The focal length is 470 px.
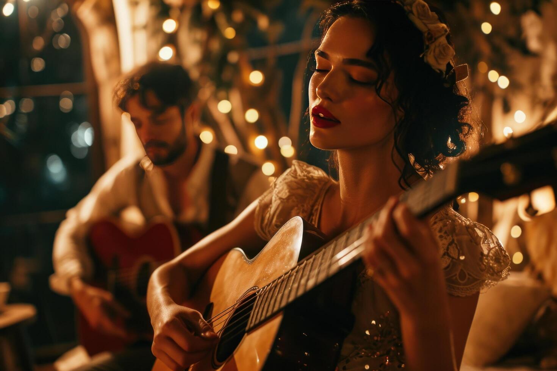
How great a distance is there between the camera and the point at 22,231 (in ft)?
11.4

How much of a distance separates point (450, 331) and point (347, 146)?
395 mm

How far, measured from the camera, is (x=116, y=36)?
307 cm

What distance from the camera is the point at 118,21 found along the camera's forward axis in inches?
118

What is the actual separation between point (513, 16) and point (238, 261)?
6.58 feet

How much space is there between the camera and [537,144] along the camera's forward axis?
524 mm

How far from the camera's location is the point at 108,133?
124 inches

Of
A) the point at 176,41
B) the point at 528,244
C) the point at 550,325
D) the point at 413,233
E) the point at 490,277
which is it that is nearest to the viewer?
the point at 413,233

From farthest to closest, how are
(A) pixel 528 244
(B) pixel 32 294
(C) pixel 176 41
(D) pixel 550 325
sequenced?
1. (B) pixel 32 294
2. (C) pixel 176 41
3. (A) pixel 528 244
4. (D) pixel 550 325

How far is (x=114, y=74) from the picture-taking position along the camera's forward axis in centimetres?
309

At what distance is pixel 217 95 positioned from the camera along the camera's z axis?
2.75 meters

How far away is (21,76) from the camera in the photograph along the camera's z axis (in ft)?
11.1

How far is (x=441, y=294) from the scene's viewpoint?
2.10 ft

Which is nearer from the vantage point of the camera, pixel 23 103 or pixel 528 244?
pixel 528 244

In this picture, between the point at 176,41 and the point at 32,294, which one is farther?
the point at 32,294

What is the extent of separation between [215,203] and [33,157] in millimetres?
2166

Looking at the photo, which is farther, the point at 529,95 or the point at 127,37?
the point at 127,37

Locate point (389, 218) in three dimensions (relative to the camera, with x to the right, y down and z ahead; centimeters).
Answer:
(14, 4, 61)

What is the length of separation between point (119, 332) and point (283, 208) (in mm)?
1284

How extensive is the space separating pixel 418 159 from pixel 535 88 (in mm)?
1707

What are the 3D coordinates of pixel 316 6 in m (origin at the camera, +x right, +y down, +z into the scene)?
(0.20, -0.95, 2.51)

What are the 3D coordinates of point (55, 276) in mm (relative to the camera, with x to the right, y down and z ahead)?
(-1102, 451, 2322)

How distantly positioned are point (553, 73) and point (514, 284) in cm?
110
